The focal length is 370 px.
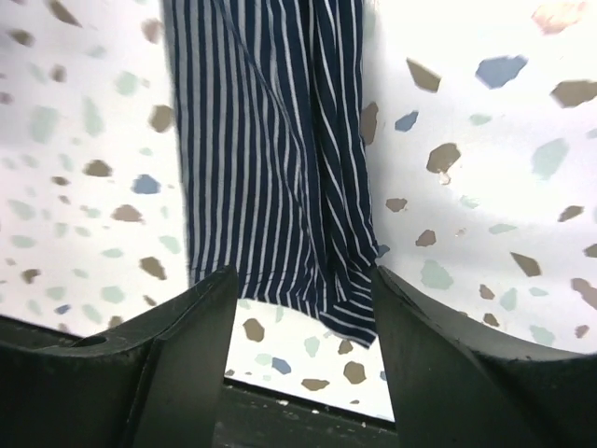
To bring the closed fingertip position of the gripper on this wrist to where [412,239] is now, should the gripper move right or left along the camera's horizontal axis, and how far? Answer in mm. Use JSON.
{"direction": "right", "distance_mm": 57}

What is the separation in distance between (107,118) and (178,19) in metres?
0.070

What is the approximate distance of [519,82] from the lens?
0.152m

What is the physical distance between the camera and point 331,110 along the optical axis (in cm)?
16.9

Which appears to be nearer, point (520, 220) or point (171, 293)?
point (520, 220)

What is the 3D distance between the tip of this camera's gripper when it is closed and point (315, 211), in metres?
0.047

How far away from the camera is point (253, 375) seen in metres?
0.259

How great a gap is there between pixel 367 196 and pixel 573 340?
0.444ft

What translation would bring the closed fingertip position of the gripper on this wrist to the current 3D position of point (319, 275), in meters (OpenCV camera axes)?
(0.009, 0.007, 0.053)

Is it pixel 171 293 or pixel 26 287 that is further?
pixel 26 287

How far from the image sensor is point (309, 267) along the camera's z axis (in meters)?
0.207

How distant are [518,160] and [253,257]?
0.144 metres

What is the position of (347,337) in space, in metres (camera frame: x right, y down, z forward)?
(0.025, 0.064, 0.219)

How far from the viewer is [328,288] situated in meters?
0.205

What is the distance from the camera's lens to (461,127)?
0.539ft

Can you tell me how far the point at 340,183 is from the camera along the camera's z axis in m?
0.180

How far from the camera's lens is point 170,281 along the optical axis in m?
0.241

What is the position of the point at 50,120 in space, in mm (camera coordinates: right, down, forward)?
(-149, -64, 212)

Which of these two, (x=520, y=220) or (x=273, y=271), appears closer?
(x=520, y=220)

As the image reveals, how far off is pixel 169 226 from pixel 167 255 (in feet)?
0.070

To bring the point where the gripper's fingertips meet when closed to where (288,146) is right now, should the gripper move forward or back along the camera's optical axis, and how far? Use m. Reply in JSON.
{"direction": "forward", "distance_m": 0.033}

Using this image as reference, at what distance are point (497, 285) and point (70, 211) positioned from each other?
0.857ft

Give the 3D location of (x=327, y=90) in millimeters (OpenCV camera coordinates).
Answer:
(10, -63, 167)

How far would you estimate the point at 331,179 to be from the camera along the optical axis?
0.180 meters

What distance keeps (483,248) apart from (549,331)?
0.062 metres

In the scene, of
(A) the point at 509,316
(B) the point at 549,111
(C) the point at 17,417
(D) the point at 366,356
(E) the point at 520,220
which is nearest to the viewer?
(C) the point at 17,417

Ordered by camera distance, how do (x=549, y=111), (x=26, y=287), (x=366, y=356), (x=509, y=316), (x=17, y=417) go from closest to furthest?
1. (x=17, y=417)
2. (x=549, y=111)
3. (x=509, y=316)
4. (x=366, y=356)
5. (x=26, y=287)
